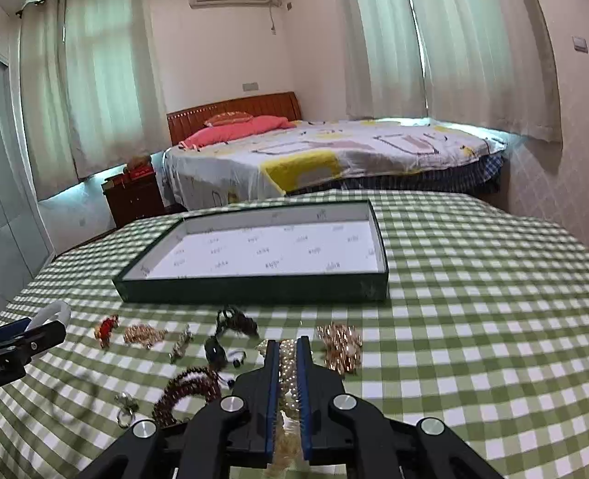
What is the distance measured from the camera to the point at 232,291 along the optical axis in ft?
0.93

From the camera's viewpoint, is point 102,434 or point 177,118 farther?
point 177,118

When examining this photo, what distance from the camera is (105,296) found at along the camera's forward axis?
1.144 ft

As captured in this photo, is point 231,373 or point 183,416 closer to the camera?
point 183,416

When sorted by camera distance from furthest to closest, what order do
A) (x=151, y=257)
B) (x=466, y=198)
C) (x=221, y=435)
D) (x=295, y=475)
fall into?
(x=466, y=198)
(x=151, y=257)
(x=295, y=475)
(x=221, y=435)

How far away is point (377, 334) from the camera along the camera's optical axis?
0.738 ft

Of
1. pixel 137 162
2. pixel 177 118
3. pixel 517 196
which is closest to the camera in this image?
pixel 517 196

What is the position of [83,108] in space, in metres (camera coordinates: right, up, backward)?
(-1.767, 1.213, -1.735)

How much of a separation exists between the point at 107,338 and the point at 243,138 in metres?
2.10

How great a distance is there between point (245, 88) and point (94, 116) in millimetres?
1489

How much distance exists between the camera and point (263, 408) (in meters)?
0.07

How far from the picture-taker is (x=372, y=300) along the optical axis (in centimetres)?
26.3

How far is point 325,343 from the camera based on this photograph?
0.729 ft

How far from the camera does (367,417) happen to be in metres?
0.06

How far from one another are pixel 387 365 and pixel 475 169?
130.5 cm

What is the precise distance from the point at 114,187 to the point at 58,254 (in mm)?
992

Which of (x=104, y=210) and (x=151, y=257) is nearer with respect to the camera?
(x=151, y=257)

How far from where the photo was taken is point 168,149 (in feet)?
7.47

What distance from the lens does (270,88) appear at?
273.4 centimetres

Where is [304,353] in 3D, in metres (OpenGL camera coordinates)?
(0.004, -0.044, -0.103)

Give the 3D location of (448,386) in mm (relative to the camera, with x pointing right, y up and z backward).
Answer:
(114, -102, -163)

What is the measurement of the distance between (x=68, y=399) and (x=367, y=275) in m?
0.32

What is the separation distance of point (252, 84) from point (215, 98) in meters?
0.43
